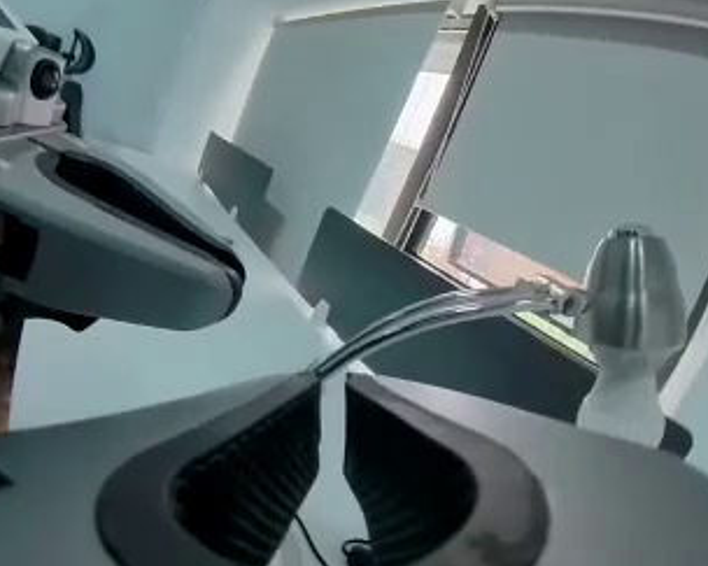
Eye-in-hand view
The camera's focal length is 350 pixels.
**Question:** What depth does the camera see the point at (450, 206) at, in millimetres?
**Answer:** Somewhere near 926 millimetres.

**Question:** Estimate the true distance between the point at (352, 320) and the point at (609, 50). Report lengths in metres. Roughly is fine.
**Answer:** It's about 0.88 metres.

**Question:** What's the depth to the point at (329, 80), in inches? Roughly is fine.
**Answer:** 49 inches.

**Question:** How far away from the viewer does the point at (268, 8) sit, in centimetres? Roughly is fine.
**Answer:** 161 centimetres or so.

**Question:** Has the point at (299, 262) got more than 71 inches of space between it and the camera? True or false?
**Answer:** False.

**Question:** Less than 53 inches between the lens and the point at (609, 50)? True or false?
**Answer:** True.

